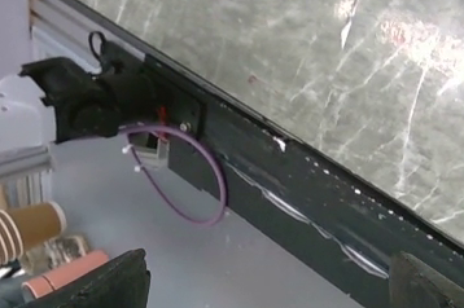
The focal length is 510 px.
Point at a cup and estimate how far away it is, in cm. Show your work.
Pixel: (39, 223)
Edges: (17, 230), (61, 208)
Span in pixels = sqrt((61 - 17)^2 + (230 - 208)^2) = 49 px
Physical span ≈ 8.8 cm
Depth = focal length * physical span / span in pixels = 510 * 8.8 / 49 = 91.6 cm
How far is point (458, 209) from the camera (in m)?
0.43
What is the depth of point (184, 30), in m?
0.57
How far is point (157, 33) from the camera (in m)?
0.61
